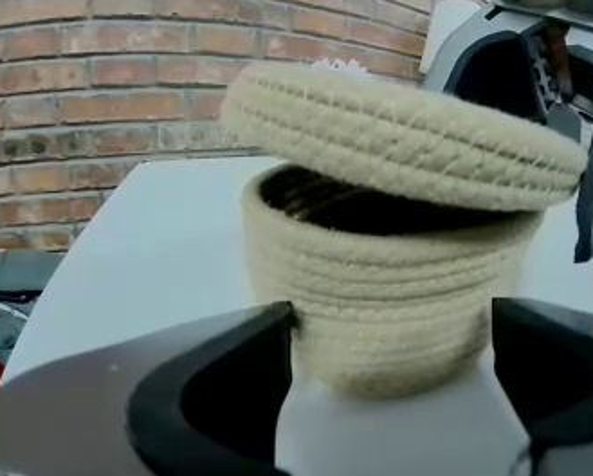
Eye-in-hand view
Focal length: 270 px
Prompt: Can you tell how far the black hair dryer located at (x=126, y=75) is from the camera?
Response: not in frame

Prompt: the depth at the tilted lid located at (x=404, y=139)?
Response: 0.061 m

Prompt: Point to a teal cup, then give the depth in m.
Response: not found

